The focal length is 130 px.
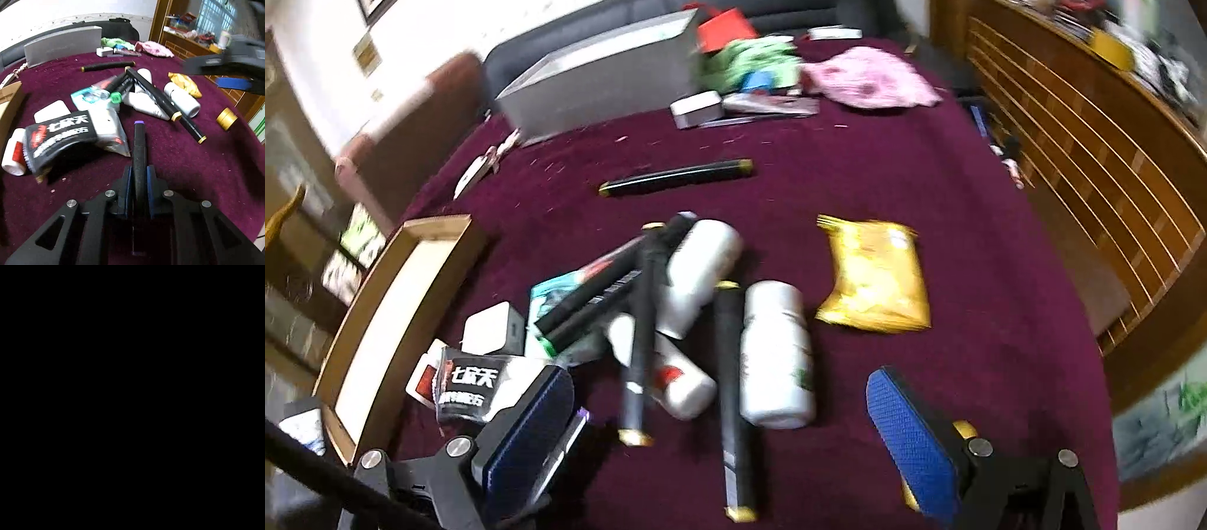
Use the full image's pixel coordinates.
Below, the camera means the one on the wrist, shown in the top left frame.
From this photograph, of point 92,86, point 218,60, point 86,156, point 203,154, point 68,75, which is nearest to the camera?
point 218,60

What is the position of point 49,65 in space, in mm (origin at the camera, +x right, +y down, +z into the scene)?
(-277, -225, 301)

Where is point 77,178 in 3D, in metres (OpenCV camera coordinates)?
(-0.063, 0.051, 0.123)

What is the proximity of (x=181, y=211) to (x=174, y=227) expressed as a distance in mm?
12

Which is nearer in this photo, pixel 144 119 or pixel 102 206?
pixel 102 206

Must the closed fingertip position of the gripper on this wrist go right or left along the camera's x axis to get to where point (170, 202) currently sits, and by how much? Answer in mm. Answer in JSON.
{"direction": "right", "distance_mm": 19}

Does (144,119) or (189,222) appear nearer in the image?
(189,222)

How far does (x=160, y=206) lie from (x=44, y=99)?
25.8 cm

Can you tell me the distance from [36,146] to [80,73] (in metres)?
0.230

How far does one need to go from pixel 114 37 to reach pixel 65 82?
1320 millimetres

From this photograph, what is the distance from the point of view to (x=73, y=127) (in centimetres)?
11.8

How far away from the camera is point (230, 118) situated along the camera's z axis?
18.9 centimetres

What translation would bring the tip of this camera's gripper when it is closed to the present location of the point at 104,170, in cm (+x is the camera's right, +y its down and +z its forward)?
(-3.7, 0.3, 0.6)

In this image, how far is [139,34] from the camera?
48.10 inches

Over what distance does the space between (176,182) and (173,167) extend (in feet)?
0.065

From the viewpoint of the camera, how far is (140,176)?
4.31 inches

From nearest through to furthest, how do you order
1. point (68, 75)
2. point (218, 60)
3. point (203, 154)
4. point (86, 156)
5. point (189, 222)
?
point (189, 222) → point (218, 60) → point (86, 156) → point (203, 154) → point (68, 75)

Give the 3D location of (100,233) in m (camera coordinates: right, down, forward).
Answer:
(-0.016, 0.047, 0.043)

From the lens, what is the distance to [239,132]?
0.215 m

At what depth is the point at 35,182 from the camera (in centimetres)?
10.8

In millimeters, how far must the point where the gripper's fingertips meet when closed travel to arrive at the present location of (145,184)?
26

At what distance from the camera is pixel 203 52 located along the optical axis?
0.699 m

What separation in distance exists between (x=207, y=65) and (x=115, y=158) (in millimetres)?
139

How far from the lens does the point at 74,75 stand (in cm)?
25.9

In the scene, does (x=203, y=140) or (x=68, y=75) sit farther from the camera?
(x=68, y=75)

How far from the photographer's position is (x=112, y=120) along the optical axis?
13.9cm

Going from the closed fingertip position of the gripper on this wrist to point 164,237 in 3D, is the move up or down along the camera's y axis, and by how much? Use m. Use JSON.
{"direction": "down", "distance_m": 0.070}
